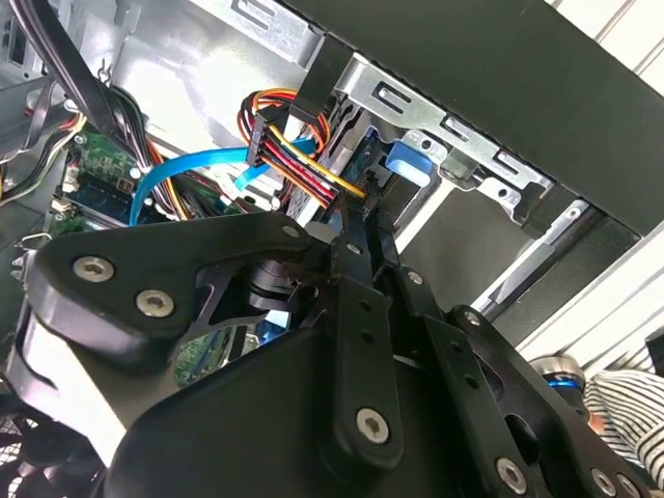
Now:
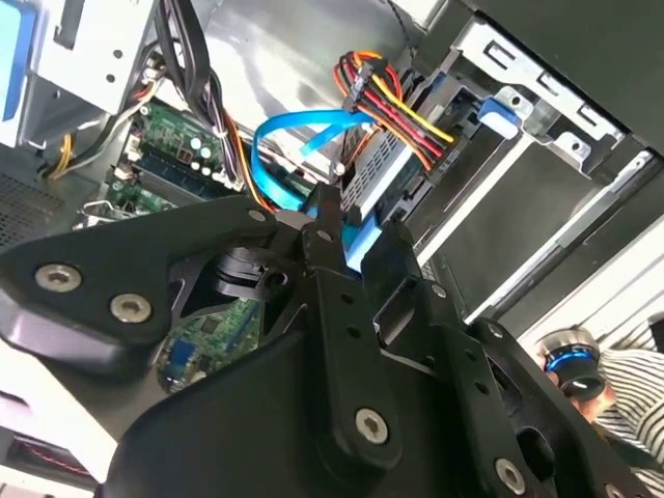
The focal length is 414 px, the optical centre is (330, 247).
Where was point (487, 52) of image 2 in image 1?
[377, 94]
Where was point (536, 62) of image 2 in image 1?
[436, 105]
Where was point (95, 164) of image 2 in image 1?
[37, 193]
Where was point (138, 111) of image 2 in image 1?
[72, 140]
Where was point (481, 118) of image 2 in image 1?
[389, 166]
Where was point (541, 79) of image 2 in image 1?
[445, 123]
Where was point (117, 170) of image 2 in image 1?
[54, 202]
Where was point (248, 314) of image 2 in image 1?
[208, 344]
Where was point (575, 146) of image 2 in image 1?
[502, 193]
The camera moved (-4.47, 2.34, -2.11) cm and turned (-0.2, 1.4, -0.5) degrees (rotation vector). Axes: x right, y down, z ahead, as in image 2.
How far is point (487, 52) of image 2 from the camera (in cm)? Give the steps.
In image 1: (377, 94)
Lens distortion: small
Without the rotation = (377, 94) rotated by (0.2, -1.4, 0.5) degrees = (368, 93)
Disparity in x = 368 - 487 = -119 px
Pixels from centre = 368 - 330 = 38 px
Depth = (focal length * move right - pixels from centre * move ahead) / disparity = (414 * (-4.47) - 38 * (-2.11)) / (-119) = (-1850.58 - (-80.18)) / (-119) = -1770.4 / (-119) = 14.9 cm
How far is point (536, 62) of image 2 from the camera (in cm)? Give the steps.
In image 1: (436, 105)
Lens distortion: small
Without the rotation = (436, 105) rotated by (0.2, -1.4, 0.5) degrees = (427, 105)
Disparity in x = 427 - 536 = -109 px
Pixels from centre = 427 - 330 = 97 px
Depth = (focal length * move right - pixels from centre * move ahead) / disparity = (414 * (-4.47) - 97 * (-2.11)) / (-109) = (-1850.58 - (-204.67)) / (-109) = -1645.91 / (-109) = 15.1 cm
